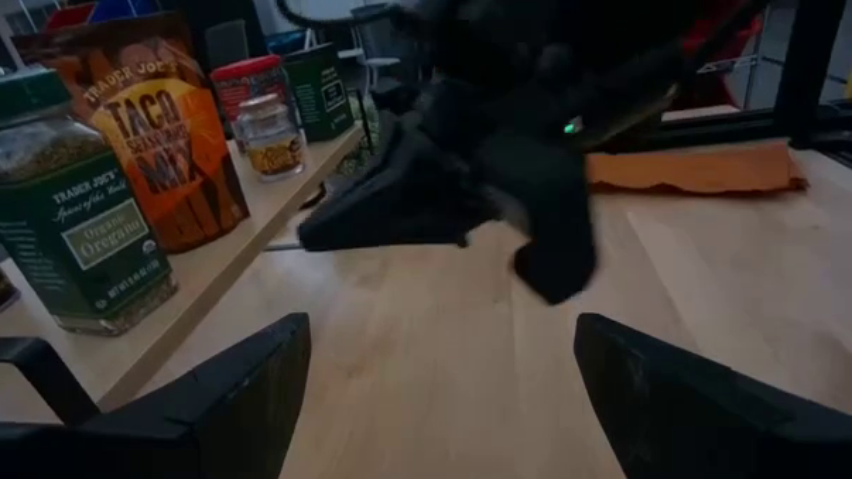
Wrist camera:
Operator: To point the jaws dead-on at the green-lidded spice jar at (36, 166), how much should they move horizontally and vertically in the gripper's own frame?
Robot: left by 14.6 cm, up by 3.0 cm
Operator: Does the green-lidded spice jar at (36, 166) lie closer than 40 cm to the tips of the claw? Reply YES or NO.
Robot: YES
